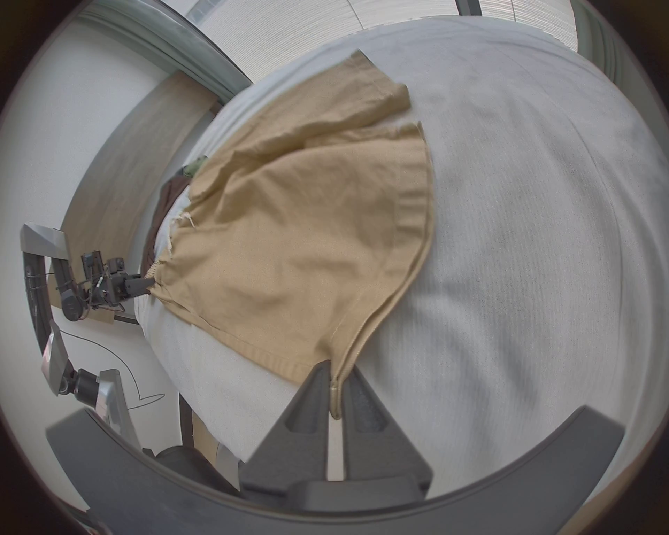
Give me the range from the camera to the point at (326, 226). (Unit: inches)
About 5.7in from the camera.
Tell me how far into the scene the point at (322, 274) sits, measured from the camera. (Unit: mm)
Estimated at 136mm.
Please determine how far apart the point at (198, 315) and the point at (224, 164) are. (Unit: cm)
Roughly 22.0cm.
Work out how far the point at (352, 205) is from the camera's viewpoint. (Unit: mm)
Around 133mm.
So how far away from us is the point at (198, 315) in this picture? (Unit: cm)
20.2cm from the camera.
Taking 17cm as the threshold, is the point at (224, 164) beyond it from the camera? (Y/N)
Y
